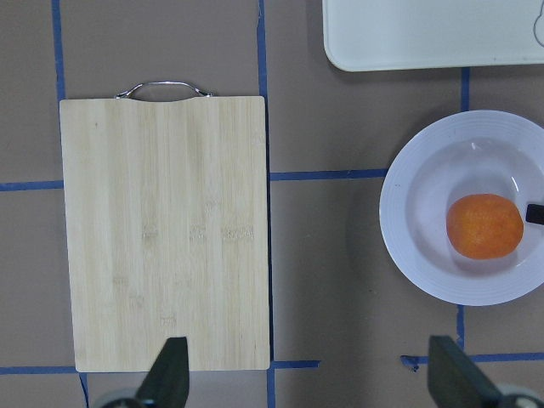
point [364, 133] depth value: 47.2 cm
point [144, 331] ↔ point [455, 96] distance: 47.1 cm
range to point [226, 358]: 49.0 cm
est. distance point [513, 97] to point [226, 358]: 47.0 cm
